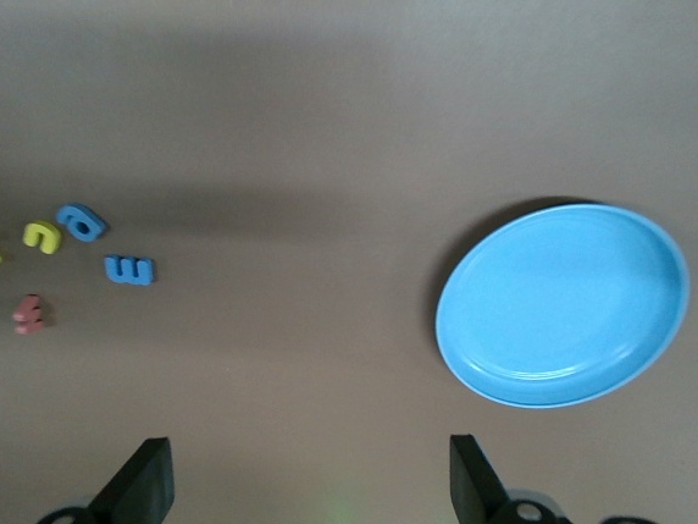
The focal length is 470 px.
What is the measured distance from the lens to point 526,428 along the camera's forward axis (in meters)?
0.47

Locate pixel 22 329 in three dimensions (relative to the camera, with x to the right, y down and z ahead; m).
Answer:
(-0.288, 0.059, 0.408)

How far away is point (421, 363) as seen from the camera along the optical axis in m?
0.44

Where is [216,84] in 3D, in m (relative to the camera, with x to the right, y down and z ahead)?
(-0.094, -0.125, 0.334)

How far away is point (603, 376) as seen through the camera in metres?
0.42

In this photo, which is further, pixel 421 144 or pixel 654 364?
pixel 654 364

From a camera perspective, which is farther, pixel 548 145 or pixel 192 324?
pixel 192 324

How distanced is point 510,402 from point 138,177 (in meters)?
0.37

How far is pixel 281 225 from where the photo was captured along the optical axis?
1.251 ft

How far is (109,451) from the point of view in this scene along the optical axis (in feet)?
1.66

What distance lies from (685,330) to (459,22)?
32.9 centimetres

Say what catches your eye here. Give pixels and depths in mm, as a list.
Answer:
- light blue plate (560, 305): 404 mm

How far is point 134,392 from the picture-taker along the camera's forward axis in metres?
0.47

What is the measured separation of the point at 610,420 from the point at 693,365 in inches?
3.57

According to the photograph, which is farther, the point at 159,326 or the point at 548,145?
the point at 159,326

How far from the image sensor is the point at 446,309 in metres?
0.39

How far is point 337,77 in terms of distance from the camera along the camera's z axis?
33.0 cm

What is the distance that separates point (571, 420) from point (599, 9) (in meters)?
0.36
